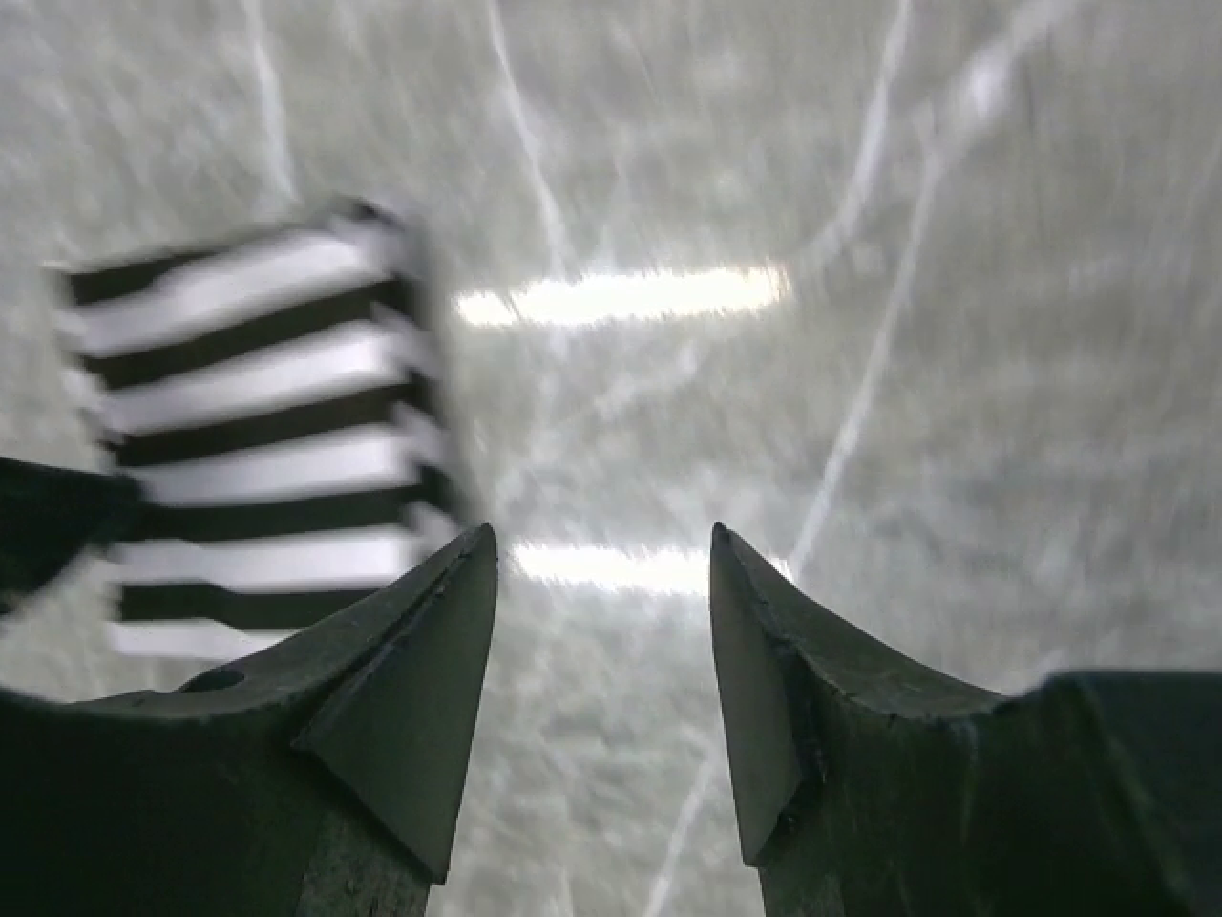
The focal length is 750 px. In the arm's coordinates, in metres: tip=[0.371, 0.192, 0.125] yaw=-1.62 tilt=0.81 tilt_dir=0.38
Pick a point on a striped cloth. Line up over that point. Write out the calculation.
Striped cloth: at (256, 373)
Spot straight below the gripper: (750, 462)
Error right in the picture ≈ -0.219 m
Error up in the picture ≈ 0.026 m
Picture right, in the arm's axes = (cos(yaw), sin(yaw)) = (cos(-1.62), sin(-1.62)) = (-0.049, -0.999)
Picture up, in the arm's axes = (-sin(yaw), cos(yaw)) = (0.999, -0.049)
Move = error right · picture right + error up · picture up = -0.219 · (-0.049, -0.999) + 0.026 · (0.999, -0.049) = (0.037, 0.218) m
Target = tip + move = (0.371, 0.192) + (0.037, 0.218) = (0.408, 0.410) m
Distance to move = √(0.037² + 0.218²) = 0.221 m
Lined up already (within 0.02 m)? 0.221 ≥ 0.02, so no
